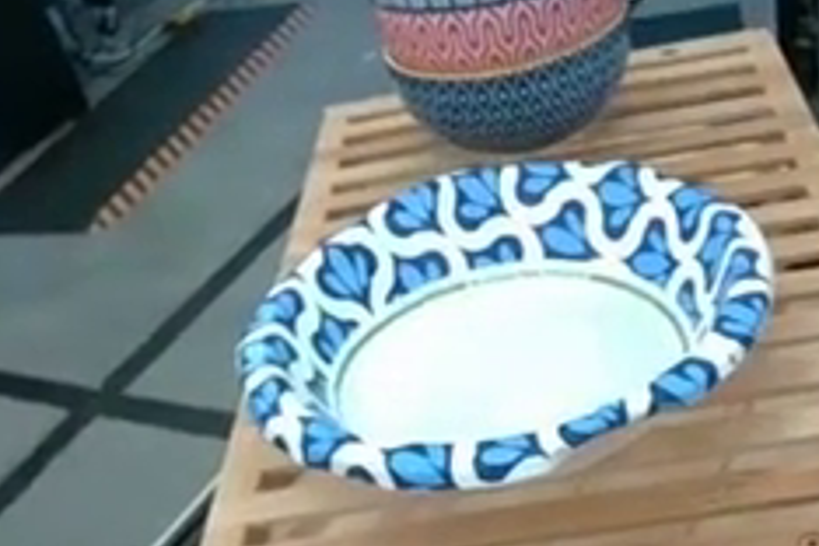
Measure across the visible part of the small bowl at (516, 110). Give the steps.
True span ≈ 9.4 cm
Edge pixels: (420, 118), (616, 81)
Span in the image = √((616 - 420)² + (118 - 81)²) = 199 px
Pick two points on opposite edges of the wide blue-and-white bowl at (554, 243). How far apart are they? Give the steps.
True span ≈ 18.1 cm
Edge pixels: (263, 433), (734, 209)
Span in the image = √((734 - 263)² + (433 - 209)²) = 522 px
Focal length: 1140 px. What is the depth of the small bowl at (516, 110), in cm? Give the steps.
Depth = focal length × true span / span in the image = 1140 × 9.4 / 199 = 53.8 cm
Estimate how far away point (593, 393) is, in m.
0.40
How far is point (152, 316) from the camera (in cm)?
272.4
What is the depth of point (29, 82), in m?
3.67
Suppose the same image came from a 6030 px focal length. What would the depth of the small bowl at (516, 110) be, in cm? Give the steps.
Depth = focal length × true span / span in the image = 6030 × 9.4 / 199 = 284.8 cm
